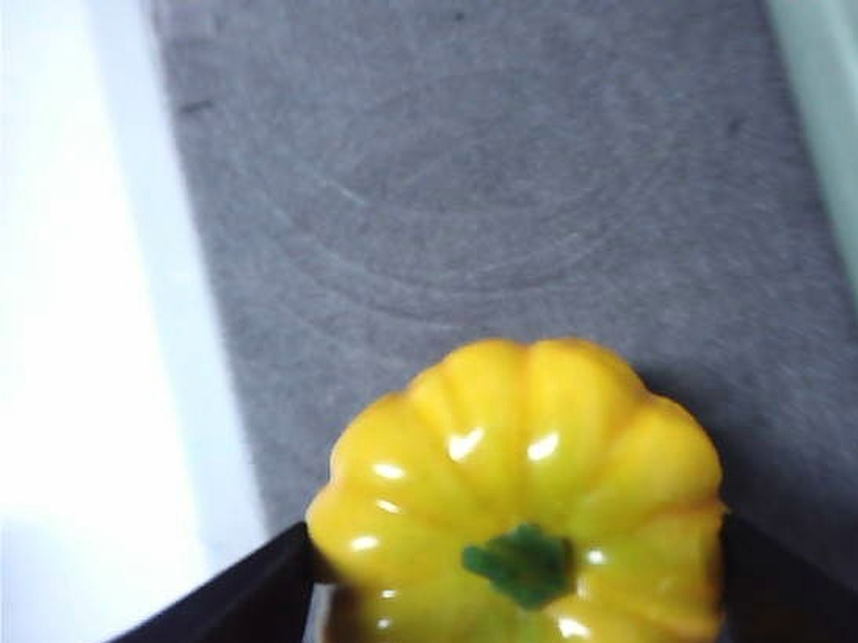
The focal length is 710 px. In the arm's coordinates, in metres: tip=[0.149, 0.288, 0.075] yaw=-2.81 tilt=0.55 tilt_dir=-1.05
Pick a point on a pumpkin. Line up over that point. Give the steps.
Pumpkin: pixel (519, 455)
Going straight down, the gripper lands at: (520, 543)
Error right in the image ≈ 0.002 m
Error up in the image ≈ 0.014 m
Image right, in the arm's axes = (cos(yaw), sin(yaw)) = (cos(-2.81), sin(-2.81)) = (-0.946, -0.326)
Image up, in the arm's axes = (-sin(yaw), cos(yaw)) = (0.326, -0.946)
Move = error right * image right + error up * image up = 0.002 * (-0.946, -0.326) + 0.014 * (0.326, -0.946) = (0.003, -0.014) m
Target = tip + move = (0.149, 0.288) + (0.003, -0.014) = (0.152, 0.274) m
Distance to move = sqrt(0.003^2 + (-0.014)^2) = 0.014 m
Lined up before moving (within 0.02 m)? 0.014 < 0.02, so yes
